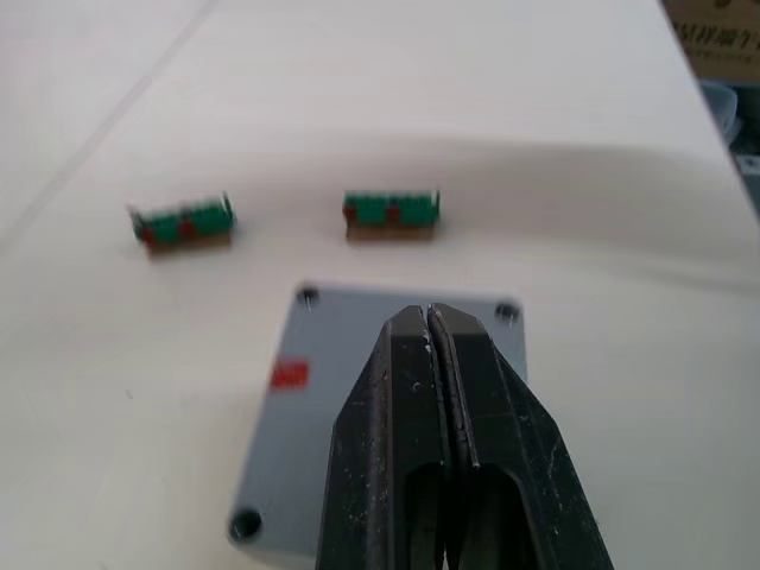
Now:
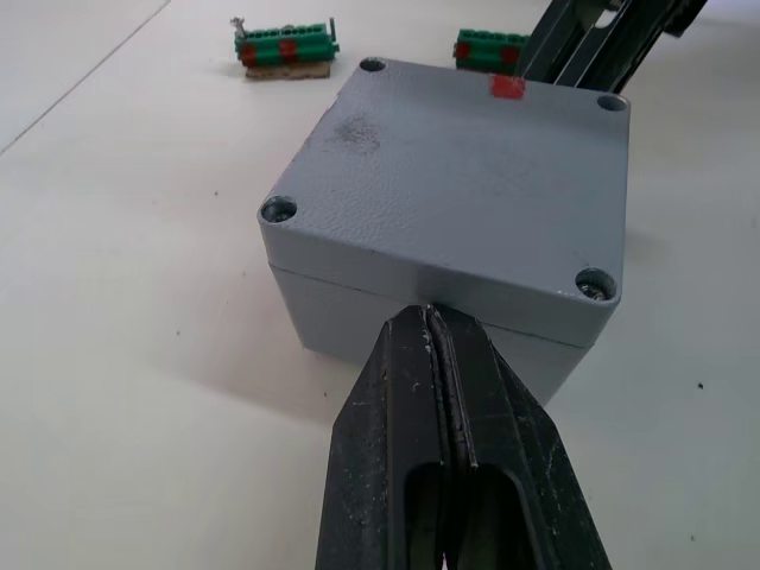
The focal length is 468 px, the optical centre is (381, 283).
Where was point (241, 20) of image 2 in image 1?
[138, 213]
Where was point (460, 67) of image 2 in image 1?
[350, 227]
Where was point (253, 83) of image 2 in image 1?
[156, 261]
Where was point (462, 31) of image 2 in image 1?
[347, 196]
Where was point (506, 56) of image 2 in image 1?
[389, 216]
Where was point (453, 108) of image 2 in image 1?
[335, 345]
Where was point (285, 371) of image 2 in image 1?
out of view
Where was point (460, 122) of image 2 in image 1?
[342, 362]
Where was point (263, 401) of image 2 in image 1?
out of view
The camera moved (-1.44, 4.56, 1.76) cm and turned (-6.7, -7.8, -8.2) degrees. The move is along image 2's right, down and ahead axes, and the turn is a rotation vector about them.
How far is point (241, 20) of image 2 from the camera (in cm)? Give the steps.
In image 1: (138, 213)
Lens distortion: small
Corrected for the turn = (138, 213) rotated by (6.7, 7.8, 8.2) degrees = (224, 133)
Shift in y = 133 − 20 = 113 px
Pixels from centre = 133 − 283 = -150 px
Depth = (focal length × move down − pixels from centre × move ahead) ÷ shift = (468 × 4.56 − (-150) × 1.76) ÷ 113 = (2134.08 − (-264)) ÷ 113 = 2398.08 ÷ 113 = 21.2 cm
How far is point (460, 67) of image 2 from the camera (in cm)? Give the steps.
In image 1: (350, 227)
Lens distortion: small
Corrected for the turn = (350, 227) rotated by (6.7, 7.8, 8.2) degrees = (426, 171)
Shift in y = 171 − 67 = 104 px
Pixels from centre = 171 − 283 = -112 px
Depth = (focal length × move down − pixels from centre × move ahead) ÷ shift = (468 × 4.56 − (-112) × 1.76) ÷ 104 = (2134.08 − (-197.12)) ÷ 104 = 2331.2 ÷ 104 = 22.4 cm
